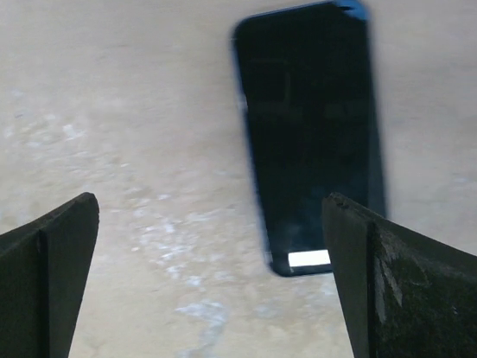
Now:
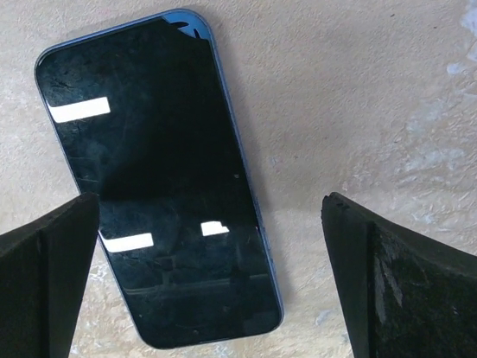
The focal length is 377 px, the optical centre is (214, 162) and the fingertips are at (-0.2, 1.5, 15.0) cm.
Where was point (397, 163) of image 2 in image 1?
out of view
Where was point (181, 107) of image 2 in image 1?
[336, 73]
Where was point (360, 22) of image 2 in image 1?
out of view
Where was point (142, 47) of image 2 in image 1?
[313, 25]
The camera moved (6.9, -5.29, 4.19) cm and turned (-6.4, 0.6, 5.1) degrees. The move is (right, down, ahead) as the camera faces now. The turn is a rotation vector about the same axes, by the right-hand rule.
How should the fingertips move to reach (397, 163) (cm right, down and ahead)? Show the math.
In image 1: out of view, so can't triangulate
Depth by eye: about 15.4 cm
Right of the camera = (x - centre x) * depth / focal length = (397 - 214) * 15.4 / 377 = 7.5 cm
Down from the camera = (y - centre y) * depth / focal length = (163 - 162) * 15.4 / 377 = 0.0 cm
From the fingertips = (right, down, depth) - fingertips = (7.5, 0.0, 15.4) - (-0.2, 1.5, 15.0) = (7.7, -1.5, 0.4) cm
Is that point where the fingertips would close? no
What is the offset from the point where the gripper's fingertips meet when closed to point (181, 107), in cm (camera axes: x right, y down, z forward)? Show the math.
In image 1: (336, 73)
Lens distortion: small
With the camera's turn undone = (336, 73) rotated by (6.4, -0.6, -5.1) degrees = (325, 17)
Disparity in x = 325 - 181 = 144 px
Pixels from centre = 325 - 214 = 111 px
Depth = (focal length * move right - pixels from centre * move ahead) / disparity = (377 * 6.9 - 111 * 4.19) / 144 = (2601.3 - 465.09) / 144 = 2136.21 / 144 = 14.8 cm
Right of the camera = (x - centre x) * depth / focal length = (181 - 214) * 14.8 / 377 = -1.3 cm
Down from the camera = (y - centre y) * depth / focal length = (107 - 162) * 14.8 / 377 = -2.2 cm
From the fingertips = (right, down, depth) - fingertips = (-1.3, -2.2, 14.8) - (-0.2, 1.5, 15.0) = (-1.1, -3.7, -0.2) cm
Is that point where the fingertips would close? no
